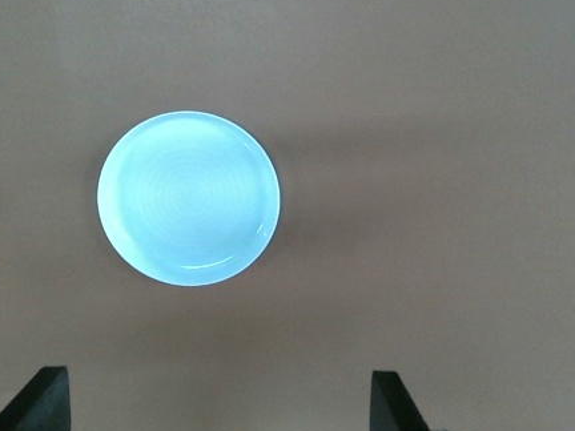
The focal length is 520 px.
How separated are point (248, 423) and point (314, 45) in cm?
44.1

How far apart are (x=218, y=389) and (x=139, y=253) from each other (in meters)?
0.192

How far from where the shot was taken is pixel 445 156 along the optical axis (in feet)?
1.816

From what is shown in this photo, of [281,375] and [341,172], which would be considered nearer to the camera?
[341,172]

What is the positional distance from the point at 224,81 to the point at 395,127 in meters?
0.183

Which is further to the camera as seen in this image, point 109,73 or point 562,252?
point 562,252

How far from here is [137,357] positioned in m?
0.586

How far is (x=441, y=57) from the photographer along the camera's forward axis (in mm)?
523

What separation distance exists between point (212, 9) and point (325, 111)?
150 millimetres

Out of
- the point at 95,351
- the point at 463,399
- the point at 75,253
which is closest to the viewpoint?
the point at 75,253

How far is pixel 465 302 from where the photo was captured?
60.6 centimetres

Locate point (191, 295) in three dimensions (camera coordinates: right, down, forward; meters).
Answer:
(-0.107, 0.089, 0.571)

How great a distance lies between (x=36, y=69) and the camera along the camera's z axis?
486 millimetres

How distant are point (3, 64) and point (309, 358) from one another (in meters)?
0.454

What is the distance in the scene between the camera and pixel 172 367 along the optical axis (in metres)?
0.594

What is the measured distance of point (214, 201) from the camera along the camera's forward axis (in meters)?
0.537

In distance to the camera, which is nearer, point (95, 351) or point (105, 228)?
point (105, 228)

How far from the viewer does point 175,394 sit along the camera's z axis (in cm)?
60.4

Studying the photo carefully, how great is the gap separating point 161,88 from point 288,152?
143 millimetres

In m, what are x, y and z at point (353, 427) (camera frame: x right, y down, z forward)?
(0.079, 0.258, 0.640)

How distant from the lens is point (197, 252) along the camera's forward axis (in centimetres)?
55.2

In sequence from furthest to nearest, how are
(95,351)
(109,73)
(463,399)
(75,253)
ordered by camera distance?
(463,399) → (95,351) → (75,253) → (109,73)

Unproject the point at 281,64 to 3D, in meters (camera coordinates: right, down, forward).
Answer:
(-0.006, -0.151, 0.509)
